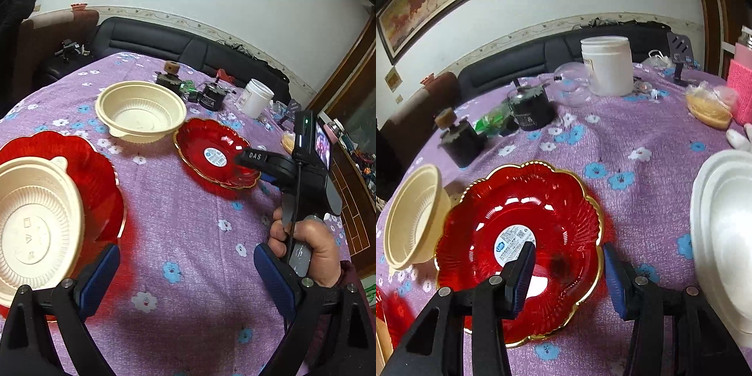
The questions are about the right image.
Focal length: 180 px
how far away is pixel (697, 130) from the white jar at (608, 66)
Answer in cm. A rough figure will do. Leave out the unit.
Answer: 16
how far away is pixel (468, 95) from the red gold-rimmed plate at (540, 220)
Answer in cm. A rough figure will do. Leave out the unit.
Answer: 153
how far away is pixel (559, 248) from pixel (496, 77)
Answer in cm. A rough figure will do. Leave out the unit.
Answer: 142
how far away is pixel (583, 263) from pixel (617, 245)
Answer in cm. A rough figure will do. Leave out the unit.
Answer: 3
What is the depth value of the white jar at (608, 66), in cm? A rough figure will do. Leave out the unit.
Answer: 23
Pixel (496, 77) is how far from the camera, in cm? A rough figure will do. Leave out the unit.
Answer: 111
